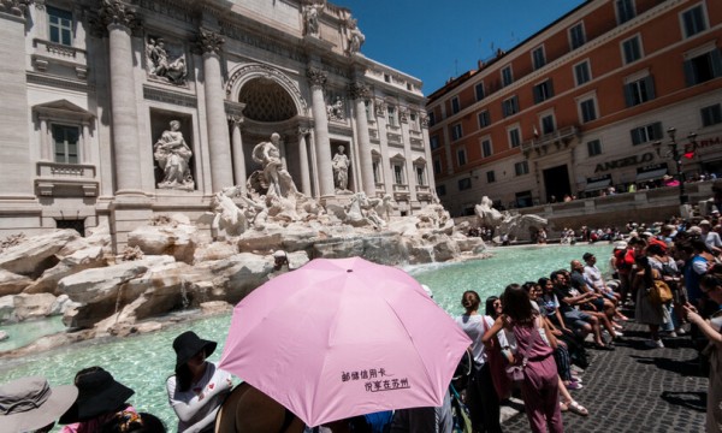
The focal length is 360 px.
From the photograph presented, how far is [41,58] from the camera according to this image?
1295 centimetres

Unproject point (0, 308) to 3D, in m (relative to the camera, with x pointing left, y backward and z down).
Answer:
(8.77, -8.79, 2.24)

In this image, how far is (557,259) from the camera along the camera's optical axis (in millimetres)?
13188

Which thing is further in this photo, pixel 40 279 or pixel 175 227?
pixel 175 227

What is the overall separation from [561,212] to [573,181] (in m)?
5.80

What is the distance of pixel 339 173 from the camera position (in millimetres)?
22984

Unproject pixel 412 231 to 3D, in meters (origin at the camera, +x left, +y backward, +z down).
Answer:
(-2.40, -16.97, 0.71)

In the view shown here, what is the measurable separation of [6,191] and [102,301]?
298 inches

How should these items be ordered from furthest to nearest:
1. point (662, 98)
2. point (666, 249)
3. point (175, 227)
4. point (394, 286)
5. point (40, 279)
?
1. point (662, 98)
2. point (175, 227)
3. point (40, 279)
4. point (666, 249)
5. point (394, 286)

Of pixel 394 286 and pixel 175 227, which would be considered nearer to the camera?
pixel 394 286

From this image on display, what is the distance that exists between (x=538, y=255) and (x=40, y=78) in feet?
65.8

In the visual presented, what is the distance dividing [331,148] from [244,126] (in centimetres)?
599

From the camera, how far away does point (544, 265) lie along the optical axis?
1197 cm

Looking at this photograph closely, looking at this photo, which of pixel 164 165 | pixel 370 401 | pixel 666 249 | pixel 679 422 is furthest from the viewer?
pixel 164 165

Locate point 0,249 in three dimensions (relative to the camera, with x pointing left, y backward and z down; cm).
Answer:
(1113, -1116, 102)

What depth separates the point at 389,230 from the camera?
16312 mm

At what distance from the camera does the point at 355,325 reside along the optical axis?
1647 mm

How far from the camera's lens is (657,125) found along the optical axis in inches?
839

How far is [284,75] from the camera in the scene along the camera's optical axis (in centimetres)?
2052

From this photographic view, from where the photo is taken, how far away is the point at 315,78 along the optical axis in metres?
21.5

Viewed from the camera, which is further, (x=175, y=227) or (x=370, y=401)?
(x=175, y=227)

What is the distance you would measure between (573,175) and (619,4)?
35.3ft

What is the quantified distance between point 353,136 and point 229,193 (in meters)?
11.8
